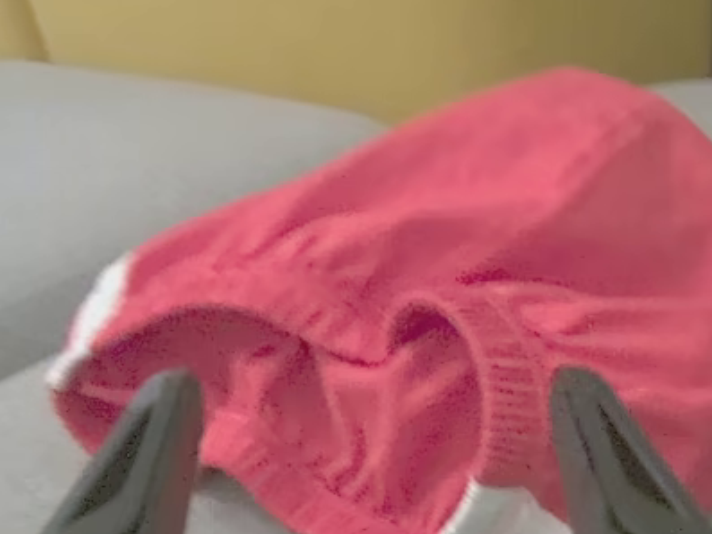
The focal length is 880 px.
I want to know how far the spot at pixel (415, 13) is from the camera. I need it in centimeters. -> The spot at pixel (415, 13) sits about 79.8 cm away.
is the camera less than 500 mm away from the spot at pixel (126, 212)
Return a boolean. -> False
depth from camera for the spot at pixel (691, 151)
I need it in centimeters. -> It's 28.5 cm away.
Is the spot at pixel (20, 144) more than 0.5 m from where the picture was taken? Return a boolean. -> True
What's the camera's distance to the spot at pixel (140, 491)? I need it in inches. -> It's 3.2 in away.
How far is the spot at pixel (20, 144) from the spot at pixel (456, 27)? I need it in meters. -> It's about 0.411 m.
